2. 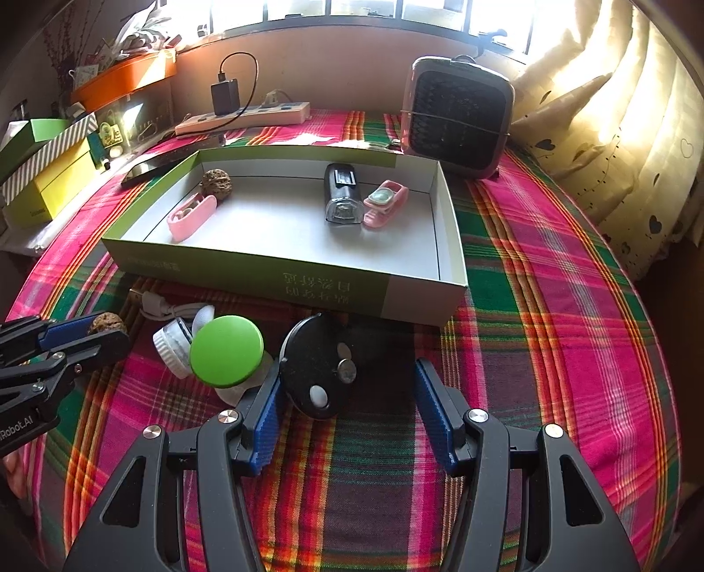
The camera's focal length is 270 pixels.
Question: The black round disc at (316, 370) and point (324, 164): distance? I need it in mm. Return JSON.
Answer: {"value_mm": 192}

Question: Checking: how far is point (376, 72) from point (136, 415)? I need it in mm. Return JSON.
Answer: {"value_mm": 613}

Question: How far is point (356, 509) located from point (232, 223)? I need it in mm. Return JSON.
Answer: {"value_mm": 203}

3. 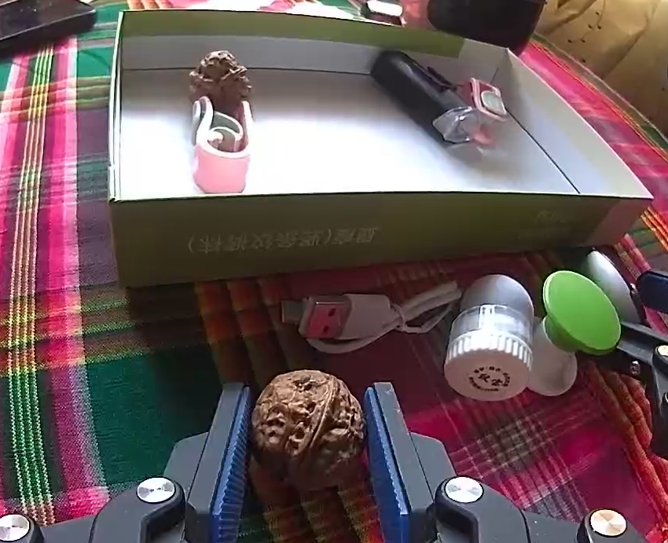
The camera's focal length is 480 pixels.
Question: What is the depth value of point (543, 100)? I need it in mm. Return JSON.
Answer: {"value_mm": 263}

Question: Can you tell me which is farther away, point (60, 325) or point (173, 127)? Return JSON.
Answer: {"value": "point (173, 127)"}

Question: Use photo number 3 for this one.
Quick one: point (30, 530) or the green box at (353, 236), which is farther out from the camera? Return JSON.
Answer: {"value": "green box at (353, 236)"}

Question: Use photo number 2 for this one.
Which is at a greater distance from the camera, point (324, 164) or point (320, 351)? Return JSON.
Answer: {"value": "point (324, 164)"}

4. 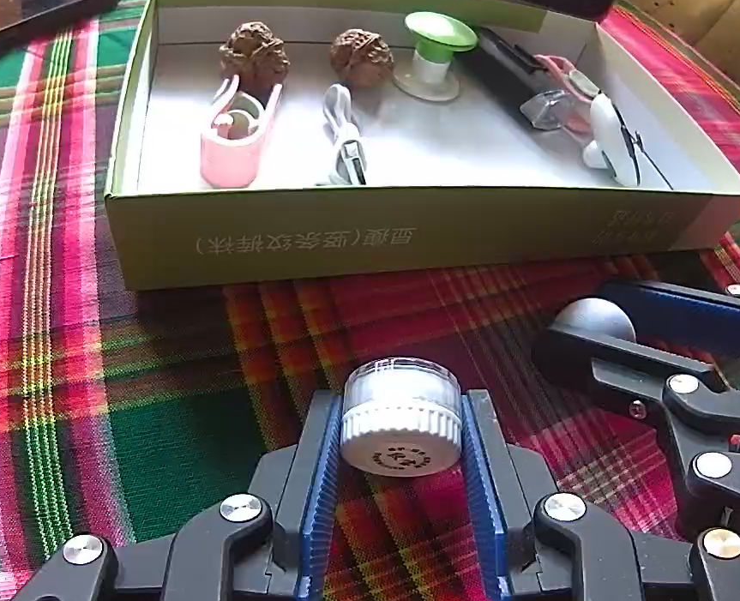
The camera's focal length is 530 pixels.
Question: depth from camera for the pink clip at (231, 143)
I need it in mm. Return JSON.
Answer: {"value_mm": 153}

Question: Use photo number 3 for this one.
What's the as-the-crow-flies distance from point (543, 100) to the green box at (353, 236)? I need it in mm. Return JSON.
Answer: {"value_mm": 191}

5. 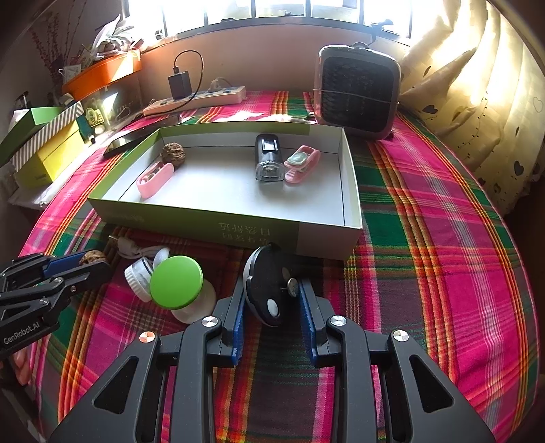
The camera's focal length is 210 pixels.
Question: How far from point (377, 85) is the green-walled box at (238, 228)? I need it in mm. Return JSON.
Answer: {"value_mm": 244}

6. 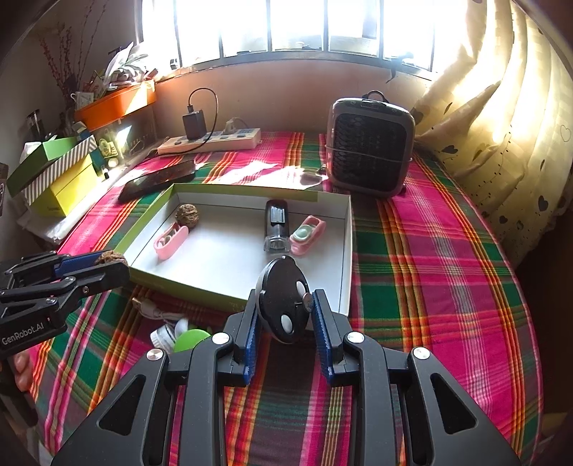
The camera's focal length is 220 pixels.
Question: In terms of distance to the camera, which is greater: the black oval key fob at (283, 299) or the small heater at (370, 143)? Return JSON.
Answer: {"value": "small heater"}

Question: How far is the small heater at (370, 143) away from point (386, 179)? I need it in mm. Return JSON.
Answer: {"value_mm": 53}

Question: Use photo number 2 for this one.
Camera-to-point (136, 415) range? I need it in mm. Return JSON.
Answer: {"value_mm": 100}

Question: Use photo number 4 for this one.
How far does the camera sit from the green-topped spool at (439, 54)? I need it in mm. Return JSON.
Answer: {"value_mm": 209}

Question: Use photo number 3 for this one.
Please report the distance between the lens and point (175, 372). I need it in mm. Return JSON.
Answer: {"value_mm": 128}

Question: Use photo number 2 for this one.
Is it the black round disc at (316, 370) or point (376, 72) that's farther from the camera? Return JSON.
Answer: {"value": "point (376, 72)"}

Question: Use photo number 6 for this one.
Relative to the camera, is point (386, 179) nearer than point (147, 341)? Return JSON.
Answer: {"value": false}

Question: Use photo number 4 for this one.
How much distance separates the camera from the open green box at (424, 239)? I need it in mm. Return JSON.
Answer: {"value_mm": 149}

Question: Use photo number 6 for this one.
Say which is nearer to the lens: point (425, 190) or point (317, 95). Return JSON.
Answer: {"value": "point (425, 190)"}

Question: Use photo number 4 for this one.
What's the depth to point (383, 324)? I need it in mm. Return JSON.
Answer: {"value_mm": 150}

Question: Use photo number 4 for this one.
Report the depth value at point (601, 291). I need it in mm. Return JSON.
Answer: {"value_mm": 163}

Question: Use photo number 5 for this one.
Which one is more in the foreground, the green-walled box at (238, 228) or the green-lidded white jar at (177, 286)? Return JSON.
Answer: {"value": "green-lidded white jar"}

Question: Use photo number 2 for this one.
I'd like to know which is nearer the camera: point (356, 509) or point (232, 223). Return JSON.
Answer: {"value": "point (356, 509)"}

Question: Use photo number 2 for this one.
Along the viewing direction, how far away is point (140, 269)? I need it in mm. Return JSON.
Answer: {"value_mm": 147}

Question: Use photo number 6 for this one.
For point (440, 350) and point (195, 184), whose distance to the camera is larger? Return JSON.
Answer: {"value": "point (195, 184)"}

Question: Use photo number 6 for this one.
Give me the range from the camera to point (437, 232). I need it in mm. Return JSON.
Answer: {"value_mm": 242}

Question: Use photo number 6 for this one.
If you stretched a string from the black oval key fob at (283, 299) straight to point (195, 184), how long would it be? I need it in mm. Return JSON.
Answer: {"value_mm": 230}

